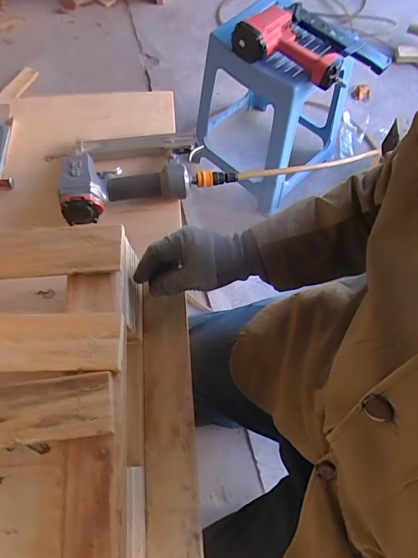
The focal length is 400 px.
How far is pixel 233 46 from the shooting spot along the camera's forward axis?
1.031m

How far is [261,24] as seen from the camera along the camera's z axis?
3.309ft

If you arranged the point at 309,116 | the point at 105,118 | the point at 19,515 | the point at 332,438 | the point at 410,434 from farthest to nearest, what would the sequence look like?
the point at 309,116
the point at 105,118
the point at 19,515
the point at 332,438
the point at 410,434

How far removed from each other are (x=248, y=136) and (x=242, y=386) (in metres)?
1.114

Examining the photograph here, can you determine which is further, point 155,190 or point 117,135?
point 117,135

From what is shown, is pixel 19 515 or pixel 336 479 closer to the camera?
pixel 336 479

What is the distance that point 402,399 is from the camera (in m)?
0.265

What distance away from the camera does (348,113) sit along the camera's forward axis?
60.74 inches

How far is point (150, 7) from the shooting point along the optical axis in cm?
165.0

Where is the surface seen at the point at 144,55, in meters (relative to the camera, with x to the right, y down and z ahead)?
(-0.253, -0.880, 1.571)

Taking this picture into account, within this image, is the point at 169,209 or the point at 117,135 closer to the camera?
the point at 169,209

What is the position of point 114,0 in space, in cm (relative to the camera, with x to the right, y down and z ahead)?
(-37.6, -111.2, 159.6)

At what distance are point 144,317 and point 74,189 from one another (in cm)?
21.7

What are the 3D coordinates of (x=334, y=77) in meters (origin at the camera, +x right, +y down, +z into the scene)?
(0.313, -0.502, 0.990)

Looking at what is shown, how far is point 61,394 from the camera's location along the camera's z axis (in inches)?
15.70

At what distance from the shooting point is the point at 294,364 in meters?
0.514

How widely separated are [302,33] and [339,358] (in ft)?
3.407

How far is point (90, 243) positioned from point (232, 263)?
0.171 meters

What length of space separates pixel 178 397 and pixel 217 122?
115.3 centimetres

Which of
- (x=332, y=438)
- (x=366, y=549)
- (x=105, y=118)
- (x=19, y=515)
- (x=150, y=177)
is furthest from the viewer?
(x=105, y=118)

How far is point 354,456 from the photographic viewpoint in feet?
1.019

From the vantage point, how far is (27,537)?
0.465 metres

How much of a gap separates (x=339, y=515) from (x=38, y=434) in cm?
31.7
